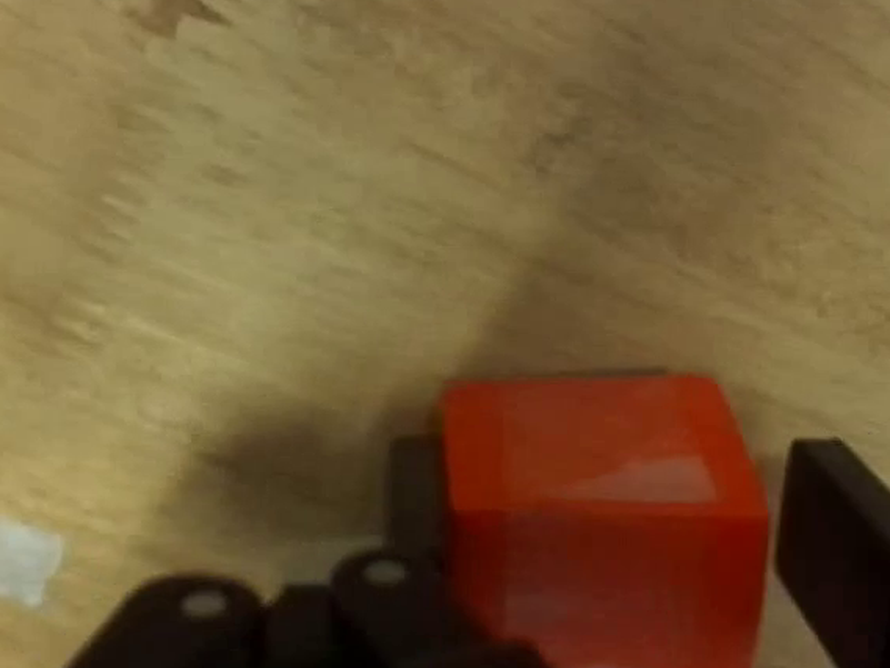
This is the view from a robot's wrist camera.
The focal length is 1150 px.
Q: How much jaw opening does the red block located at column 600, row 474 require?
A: 3.9cm
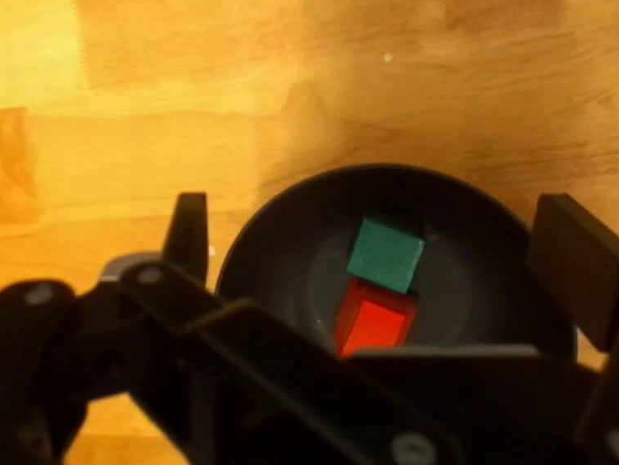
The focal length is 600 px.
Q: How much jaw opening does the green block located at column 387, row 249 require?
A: 3.4cm
